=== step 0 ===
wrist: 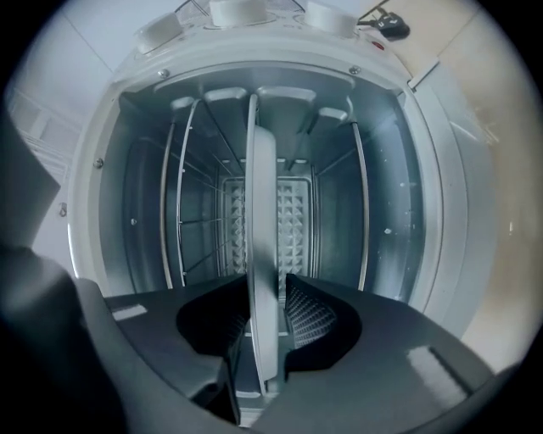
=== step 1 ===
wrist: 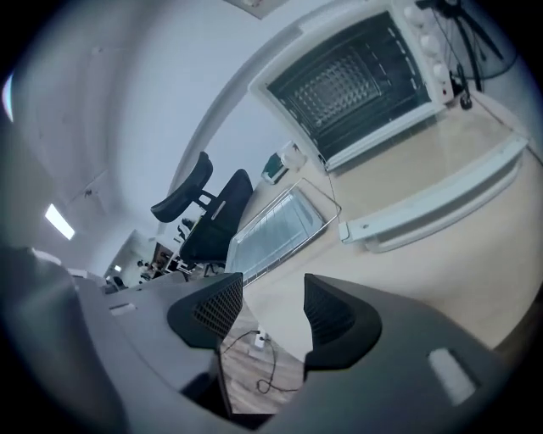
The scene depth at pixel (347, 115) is 35.0 cm.
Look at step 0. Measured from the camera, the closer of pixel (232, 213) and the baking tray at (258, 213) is the baking tray at (258, 213).
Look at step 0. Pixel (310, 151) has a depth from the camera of 16.6 cm.
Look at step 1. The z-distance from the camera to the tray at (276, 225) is 35.1 cm.
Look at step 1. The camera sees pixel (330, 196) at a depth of 26.4 cm.
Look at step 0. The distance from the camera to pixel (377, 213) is 10.1 cm.
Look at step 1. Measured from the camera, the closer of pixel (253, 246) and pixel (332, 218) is pixel (332, 218).
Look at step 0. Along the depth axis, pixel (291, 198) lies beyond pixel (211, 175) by 5.7 cm.
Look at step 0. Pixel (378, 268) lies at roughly 9.7 cm from the camera.
